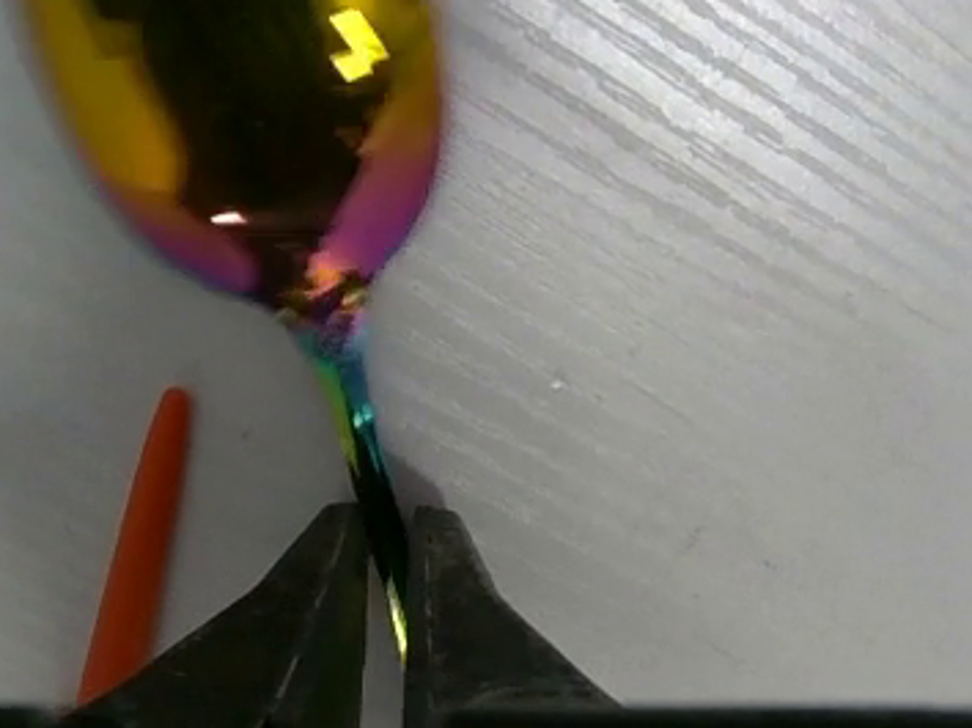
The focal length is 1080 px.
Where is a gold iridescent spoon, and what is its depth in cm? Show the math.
Position in the image: (234, 17)
Edge pixels: (116, 207), (443, 92)
Size in the image = sqrt((443 - 116)^2 + (207 - 92)^2) = 347 px
True size ≈ 3.8 cm
Distance from the camera = focal length * true size / size in the image = 1080 * 3.8 / 347 = 11.8 cm
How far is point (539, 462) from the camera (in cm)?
14.9
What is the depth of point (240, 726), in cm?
7.5
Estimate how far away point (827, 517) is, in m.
0.155
